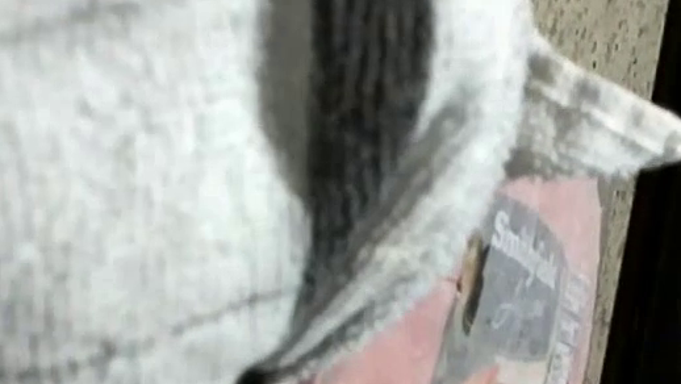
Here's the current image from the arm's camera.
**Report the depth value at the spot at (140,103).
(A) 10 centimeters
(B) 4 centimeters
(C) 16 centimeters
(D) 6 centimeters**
(A) 10 centimeters

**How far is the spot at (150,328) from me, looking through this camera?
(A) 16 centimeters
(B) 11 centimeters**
(B) 11 centimeters

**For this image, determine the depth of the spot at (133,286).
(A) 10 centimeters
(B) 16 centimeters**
(A) 10 centimeters

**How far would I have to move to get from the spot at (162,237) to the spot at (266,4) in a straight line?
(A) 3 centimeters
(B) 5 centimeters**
(A) 3 centimeters

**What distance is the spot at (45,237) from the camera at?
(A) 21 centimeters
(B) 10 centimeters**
(B) 10 centimeters

